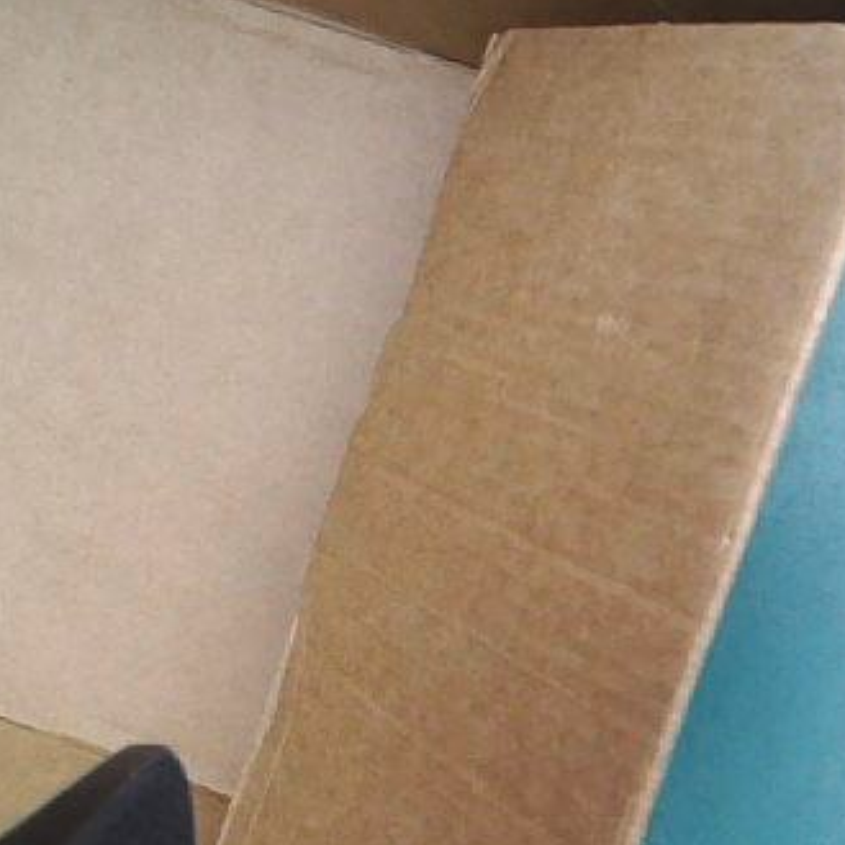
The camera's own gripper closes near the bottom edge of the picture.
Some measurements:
Q1. Camera distance of the box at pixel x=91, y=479 in cm? Just the number.
A1. 29.9

Q2. Relative to where the hand is now, is the box left or right?
A2. left

